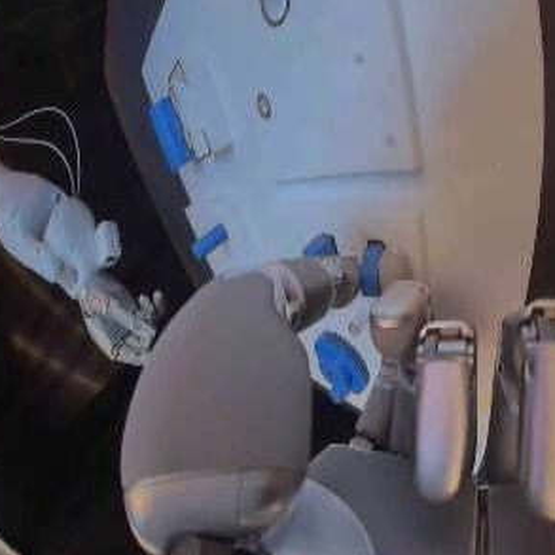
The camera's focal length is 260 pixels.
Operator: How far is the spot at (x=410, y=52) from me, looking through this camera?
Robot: Estimated at 7.4 centimetres.
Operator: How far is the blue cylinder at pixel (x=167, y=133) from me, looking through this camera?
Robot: Depth: 23.3 centimetres.
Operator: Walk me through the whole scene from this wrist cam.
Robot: A grey robotic hand fills the lower part of the view, with its fingers and thumb over a pale board that has several blue parts on it. A second, lighter robot hand is at the left edge against a dark background, with thin white cables above it.
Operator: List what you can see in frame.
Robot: A grey robot hand up close, a second lighter robot hand, a pale board, several blue parts, a couple of small rings and some thin white cables.
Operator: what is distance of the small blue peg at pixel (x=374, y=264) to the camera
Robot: Around 12.0 centimetres.
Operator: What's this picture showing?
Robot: A close-up of a grey robotic hand working over a pale board with blue parts, with another robot hand off to the left.
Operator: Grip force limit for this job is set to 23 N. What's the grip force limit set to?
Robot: 23 N
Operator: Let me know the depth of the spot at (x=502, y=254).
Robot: Depth: 8.1 centimetres.
